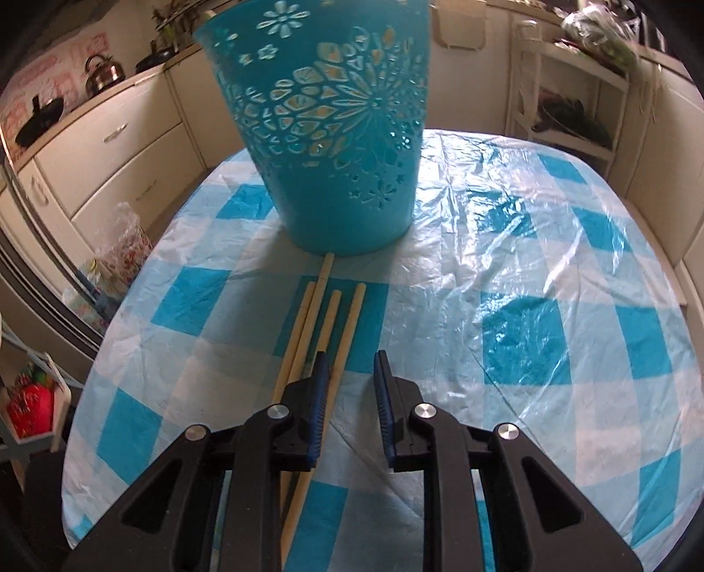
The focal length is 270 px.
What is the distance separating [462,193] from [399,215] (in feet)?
0.277

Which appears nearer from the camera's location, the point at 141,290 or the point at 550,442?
the point at 550,442

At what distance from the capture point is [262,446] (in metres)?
0.062

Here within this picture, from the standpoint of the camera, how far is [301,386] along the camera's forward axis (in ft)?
0.311

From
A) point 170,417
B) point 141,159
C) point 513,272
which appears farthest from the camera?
point 141,159

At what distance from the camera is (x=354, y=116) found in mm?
98

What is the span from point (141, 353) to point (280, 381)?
11.6cm

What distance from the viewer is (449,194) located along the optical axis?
20.8cm

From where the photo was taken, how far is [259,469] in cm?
5.3

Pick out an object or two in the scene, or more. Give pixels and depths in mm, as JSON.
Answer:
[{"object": "cup", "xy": [335, 132], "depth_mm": 104}, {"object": "chopsticks", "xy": [324, 326], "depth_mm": 147}]

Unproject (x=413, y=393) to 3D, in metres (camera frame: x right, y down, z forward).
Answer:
(0.022, 0.035, 0.092)

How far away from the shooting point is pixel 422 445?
6.8 centimetres

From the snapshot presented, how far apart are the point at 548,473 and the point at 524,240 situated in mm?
169

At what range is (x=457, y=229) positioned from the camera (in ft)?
0.595

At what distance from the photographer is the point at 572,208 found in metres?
0.183

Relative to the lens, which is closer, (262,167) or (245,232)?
(262,167)

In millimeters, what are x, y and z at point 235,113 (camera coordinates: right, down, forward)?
(-59, -93, 106)

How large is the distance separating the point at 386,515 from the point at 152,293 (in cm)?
22.3
